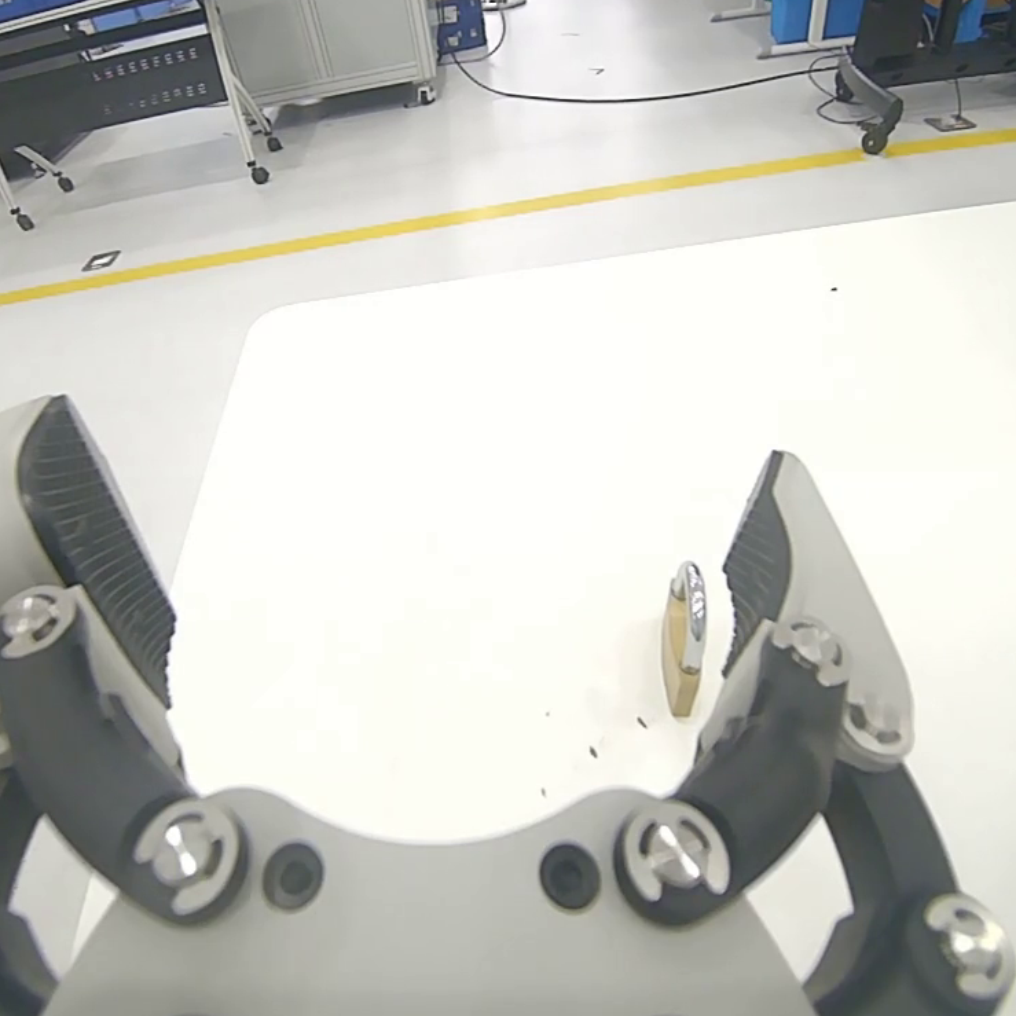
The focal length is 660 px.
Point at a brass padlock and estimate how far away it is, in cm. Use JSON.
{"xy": [685, 644], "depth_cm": 25.2}
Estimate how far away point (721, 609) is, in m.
0.29
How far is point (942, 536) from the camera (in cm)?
29.6
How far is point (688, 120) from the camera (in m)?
2.31
